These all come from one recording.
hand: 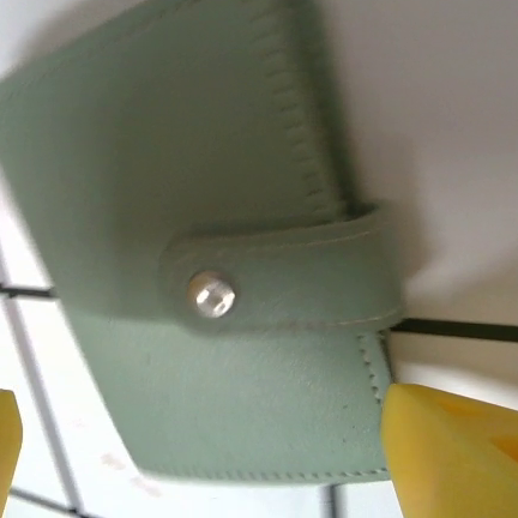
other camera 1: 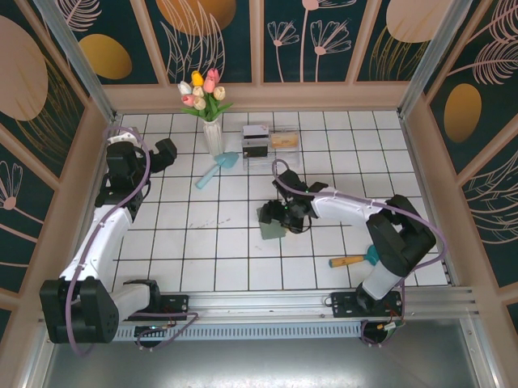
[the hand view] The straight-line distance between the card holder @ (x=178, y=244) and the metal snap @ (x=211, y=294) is 1.2 centimeters.
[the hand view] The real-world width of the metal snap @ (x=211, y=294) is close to 1.0 centimeters.
